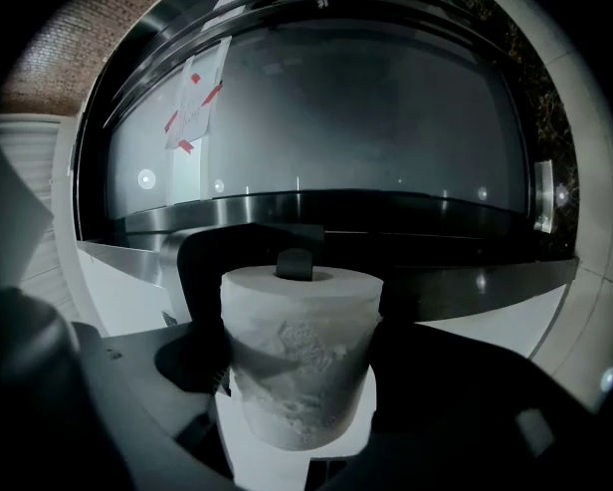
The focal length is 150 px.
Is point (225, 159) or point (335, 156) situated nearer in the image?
point (335, 156)

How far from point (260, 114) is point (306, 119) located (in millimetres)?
132

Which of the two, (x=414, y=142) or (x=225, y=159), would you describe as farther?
(x=225, y=159)

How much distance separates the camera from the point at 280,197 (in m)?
0.358

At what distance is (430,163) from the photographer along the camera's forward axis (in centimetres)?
28.3

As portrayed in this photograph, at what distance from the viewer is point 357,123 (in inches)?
11.55

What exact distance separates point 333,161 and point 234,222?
303 millimetres

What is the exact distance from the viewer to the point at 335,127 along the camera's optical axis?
30.5 centimetres

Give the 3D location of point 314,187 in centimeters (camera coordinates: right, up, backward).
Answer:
(2.1, 13.8, -34.6)

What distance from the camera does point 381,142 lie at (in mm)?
295

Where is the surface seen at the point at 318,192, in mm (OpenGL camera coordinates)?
(30, 125, -343)

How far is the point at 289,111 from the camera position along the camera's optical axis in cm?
31.0

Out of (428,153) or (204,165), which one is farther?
(204,165)

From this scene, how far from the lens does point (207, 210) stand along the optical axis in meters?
0.398

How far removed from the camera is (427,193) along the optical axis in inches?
11.86

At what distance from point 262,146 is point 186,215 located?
1.093ft

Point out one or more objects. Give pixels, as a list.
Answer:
- roll (301,333)

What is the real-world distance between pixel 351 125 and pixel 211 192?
42.7cm
